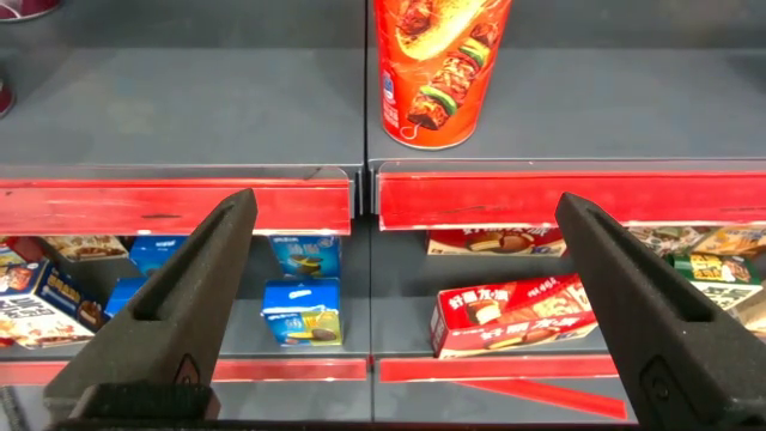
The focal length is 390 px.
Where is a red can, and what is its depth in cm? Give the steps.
Position in the image: (437, 66)
Edges: (380, 74), (491, 74)
Apparent size = 491 - 380 = 111 px
Physical size ≈ 6.6 cm
Distance = focal length * physical size / apparent size = 390 * 6.6 / 111 = 23.2 cm
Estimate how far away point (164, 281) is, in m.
0.083
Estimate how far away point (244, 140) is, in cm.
27.9
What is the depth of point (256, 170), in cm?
25.9
